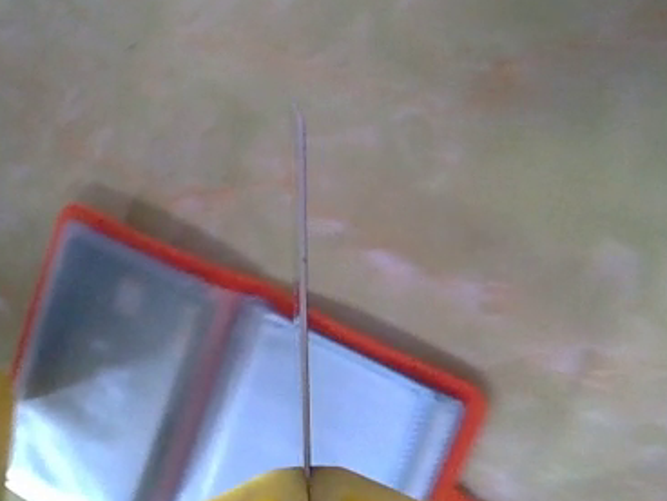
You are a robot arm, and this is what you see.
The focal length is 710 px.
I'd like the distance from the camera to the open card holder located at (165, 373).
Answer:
~22.2 cm
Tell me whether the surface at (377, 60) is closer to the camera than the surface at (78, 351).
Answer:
yes
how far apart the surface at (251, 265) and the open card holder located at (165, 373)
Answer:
~4.4 cm
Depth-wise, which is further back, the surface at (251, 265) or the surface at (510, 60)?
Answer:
the surface at (251, 265)
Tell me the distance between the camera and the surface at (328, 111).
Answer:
~20.6 cm
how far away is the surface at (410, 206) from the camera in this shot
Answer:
~20.0 cm
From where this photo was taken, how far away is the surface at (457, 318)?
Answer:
~19.9 cm
